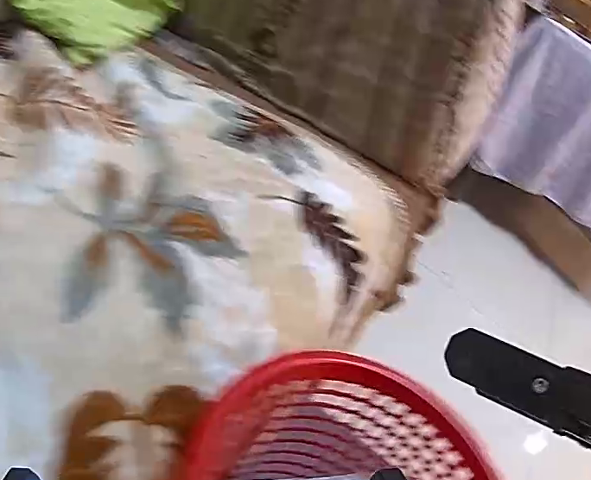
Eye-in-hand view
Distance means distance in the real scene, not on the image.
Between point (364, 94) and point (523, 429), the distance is 86 cm.
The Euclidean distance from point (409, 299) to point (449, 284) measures 21 cm.
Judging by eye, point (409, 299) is 126 cm from the camera.
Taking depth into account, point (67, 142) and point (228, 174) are 14 cm apart.
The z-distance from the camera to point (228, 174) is 46 cm.
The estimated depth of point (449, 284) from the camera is 141 cm.
